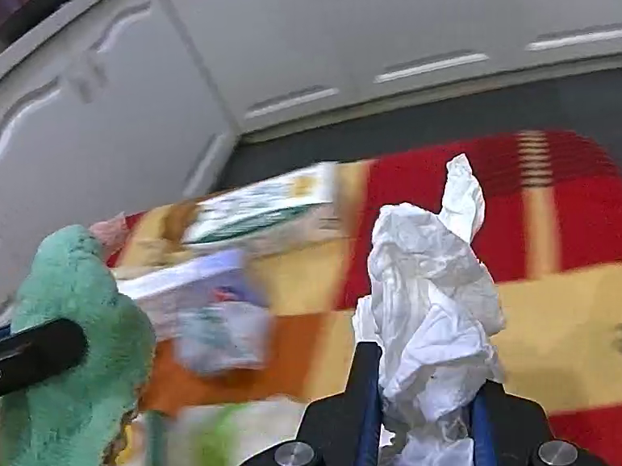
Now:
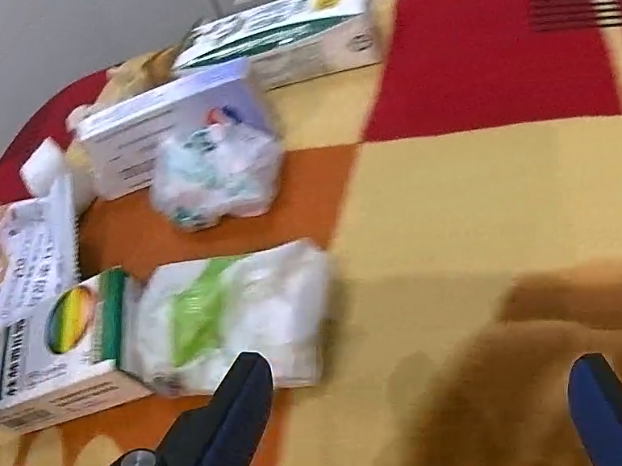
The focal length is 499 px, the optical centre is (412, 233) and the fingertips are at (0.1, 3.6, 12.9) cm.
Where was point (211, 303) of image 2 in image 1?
[221, 440]
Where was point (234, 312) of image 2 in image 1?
[237, 447]
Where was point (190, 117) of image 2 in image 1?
[200, 294]
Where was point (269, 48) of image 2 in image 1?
[259, 230]
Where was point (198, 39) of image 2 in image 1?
[202, 215]
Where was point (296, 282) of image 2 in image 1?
[278, 426]
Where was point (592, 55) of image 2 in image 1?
[515, 219]
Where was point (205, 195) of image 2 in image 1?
[214, 354]
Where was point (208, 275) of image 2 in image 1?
[218, 418]
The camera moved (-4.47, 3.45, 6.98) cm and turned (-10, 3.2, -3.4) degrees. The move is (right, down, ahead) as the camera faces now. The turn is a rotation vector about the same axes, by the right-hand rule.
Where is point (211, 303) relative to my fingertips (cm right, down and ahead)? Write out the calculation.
Match in image 1: (221, 440)
Lens distortion: too large to triangulate
Depth by eye ≈ 16.3 cm
Right of the camera ≈ -7.0 cm
Down from the camera ≈ 2.4 cm
Offset = (right, down, depth) − fingertips = (-7.0, 2.4, 16.3) − (0.1, 3.6, 12.9) = (-7.1, -1.2, 3.4) cm
Between the fingers? no
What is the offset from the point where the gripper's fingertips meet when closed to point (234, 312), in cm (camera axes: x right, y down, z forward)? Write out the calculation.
Match in image 1: (237, 447)
Lens distortion: too large to triangulate
Depth by eye ≈ 16.5 cm
Right of the camera ≈ -6.2 cm
Down from the camera ≈ 2.8 cm
Offset = (right, down, depth) − fingertips = (-6.2, 2.8, 16.5) − (0.1, 3.6, 12.9) = (-6.3, -0.8, 3.6) cm
Between the fingers? no
